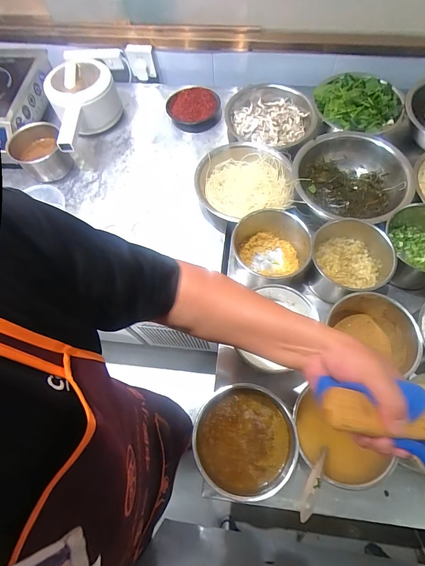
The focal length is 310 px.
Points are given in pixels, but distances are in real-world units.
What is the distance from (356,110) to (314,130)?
13.5 cm

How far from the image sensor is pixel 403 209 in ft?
2.283

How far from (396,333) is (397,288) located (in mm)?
135

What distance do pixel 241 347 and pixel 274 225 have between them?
1.427 ft

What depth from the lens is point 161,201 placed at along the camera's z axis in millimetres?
861

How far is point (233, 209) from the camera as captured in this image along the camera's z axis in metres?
0.790

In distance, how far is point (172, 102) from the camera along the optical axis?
0.963 metres

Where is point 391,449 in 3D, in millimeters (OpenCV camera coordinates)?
(174, 162, 290)

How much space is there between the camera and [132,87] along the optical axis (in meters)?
1.115

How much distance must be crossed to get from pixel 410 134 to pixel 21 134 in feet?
3.639

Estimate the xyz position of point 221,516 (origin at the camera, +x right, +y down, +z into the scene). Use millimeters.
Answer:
(35, 900, 1171)

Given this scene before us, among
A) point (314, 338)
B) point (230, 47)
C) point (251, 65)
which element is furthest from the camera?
point (251, 65)

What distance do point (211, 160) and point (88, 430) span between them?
74.0cm

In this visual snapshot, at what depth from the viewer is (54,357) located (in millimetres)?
265

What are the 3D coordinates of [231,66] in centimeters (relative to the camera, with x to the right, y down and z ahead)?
(7.1, -79.6, 113.0)

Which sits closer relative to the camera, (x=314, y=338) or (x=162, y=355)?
(x=314, y=338)

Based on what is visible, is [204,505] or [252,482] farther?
[204,505]

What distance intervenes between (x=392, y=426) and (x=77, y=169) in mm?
1004

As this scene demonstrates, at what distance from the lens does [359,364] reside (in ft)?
0.969

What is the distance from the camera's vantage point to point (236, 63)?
43.12 inches

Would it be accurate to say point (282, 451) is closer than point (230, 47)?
Yes

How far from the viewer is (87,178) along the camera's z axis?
0.914 meters

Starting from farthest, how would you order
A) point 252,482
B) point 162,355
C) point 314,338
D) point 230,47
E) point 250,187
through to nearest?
point 162,355, point 230,47, point 250,187, point 252,482, point 314,338
